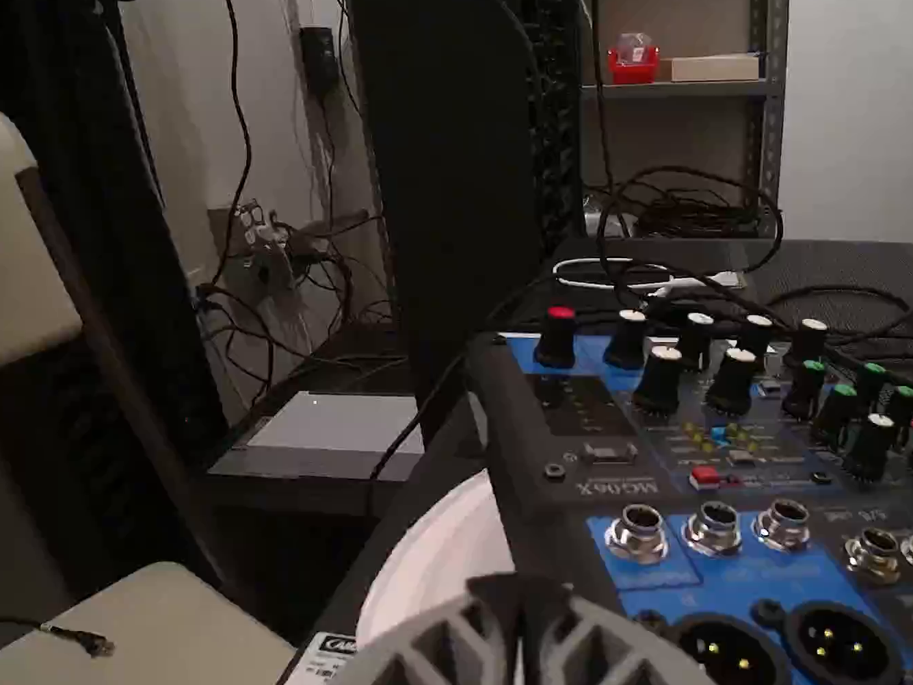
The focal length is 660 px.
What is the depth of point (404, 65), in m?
0.52
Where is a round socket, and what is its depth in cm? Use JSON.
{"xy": [841, 651], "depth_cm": 11.0}
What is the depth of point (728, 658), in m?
0.11
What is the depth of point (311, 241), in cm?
174.2
